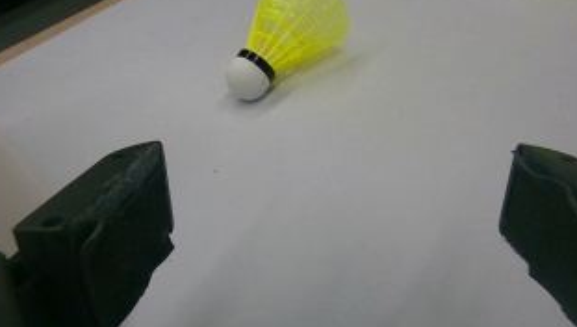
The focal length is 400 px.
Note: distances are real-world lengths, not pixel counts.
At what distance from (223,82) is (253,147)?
0.255 feet

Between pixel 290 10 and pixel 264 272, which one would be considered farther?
pixel 290 10

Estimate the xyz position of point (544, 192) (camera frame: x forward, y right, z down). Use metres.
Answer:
(0.079, 0.052, 0.006)

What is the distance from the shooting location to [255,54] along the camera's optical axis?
9.46 inches

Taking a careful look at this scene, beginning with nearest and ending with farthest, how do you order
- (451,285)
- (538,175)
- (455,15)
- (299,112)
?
(538,175)
(451,285)
(299,112)
(455,15)

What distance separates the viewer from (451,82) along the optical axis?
229 millimetres

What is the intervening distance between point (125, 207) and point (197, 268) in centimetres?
9.8

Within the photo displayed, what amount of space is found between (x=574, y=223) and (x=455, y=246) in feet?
0.274

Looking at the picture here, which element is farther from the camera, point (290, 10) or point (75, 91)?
point (75, 91)

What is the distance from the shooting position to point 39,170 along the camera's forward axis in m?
0.246

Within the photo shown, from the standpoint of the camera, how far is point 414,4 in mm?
310

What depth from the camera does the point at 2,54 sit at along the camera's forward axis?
43.0 centimetres

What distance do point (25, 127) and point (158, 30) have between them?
14.0cm

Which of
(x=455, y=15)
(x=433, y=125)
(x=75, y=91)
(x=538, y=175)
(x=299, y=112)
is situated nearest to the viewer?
(x=538, y=175)

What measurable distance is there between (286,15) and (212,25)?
0.434 feet

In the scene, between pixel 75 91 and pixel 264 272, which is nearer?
pixel 264 272

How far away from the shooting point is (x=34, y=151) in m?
0.262

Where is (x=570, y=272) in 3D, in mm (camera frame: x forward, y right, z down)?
(74, 55, 21)

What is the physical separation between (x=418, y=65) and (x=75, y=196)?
0.721 feet

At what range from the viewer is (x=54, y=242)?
0.066 metres

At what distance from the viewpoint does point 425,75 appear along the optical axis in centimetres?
23.9

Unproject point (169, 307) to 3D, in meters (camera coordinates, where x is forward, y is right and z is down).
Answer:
(0.159, -0.047, 0.057)

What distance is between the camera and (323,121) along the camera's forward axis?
0.226 m
